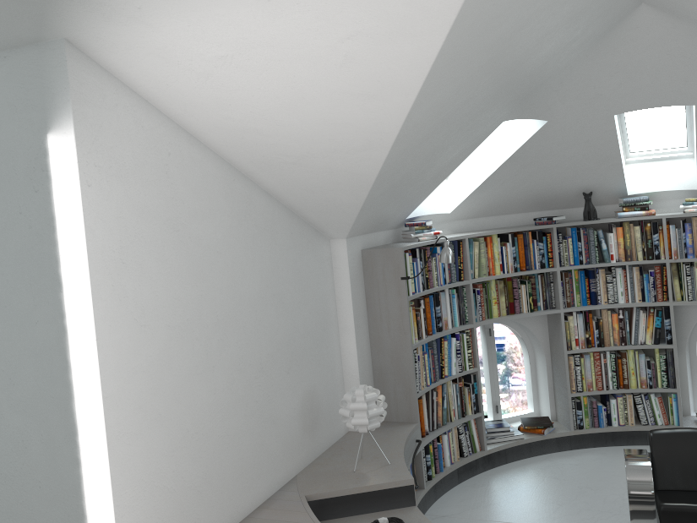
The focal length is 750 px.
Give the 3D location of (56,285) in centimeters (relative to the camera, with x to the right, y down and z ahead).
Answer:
(-133, 11, 339)

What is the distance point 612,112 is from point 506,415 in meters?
11.1

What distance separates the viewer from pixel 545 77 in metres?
5.02

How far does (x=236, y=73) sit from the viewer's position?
3.42 metres

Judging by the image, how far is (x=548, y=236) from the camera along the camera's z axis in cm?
686

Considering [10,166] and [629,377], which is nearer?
[10,166]

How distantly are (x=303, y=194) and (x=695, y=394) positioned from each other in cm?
456

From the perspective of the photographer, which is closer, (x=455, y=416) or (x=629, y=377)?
(x=455, y=416)

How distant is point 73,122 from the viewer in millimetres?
3248

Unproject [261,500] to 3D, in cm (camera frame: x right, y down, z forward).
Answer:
(-53, 144, 459)

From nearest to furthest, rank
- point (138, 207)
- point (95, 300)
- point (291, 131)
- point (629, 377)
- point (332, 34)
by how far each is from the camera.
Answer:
point (332, 34) → point (95, 300) → point (138, 207) → point (291, 131) → point (629, 377)

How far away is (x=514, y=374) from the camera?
2682 cm

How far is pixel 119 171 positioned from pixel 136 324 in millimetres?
733

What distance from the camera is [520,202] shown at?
22.7 ft

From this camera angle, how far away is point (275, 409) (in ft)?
15.7

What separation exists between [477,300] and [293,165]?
9.24 ft

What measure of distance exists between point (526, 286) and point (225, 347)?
3.46 meters

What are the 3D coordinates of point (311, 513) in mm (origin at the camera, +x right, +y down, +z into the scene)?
(-216, 1443, 4393)

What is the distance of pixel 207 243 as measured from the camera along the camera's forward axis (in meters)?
4.17

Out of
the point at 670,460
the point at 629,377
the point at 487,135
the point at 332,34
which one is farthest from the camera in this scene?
the point at 629,377

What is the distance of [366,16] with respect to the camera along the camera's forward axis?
2.94 meters

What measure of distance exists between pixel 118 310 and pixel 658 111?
1784 centimetres

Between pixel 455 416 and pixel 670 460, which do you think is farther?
pixel 455 416
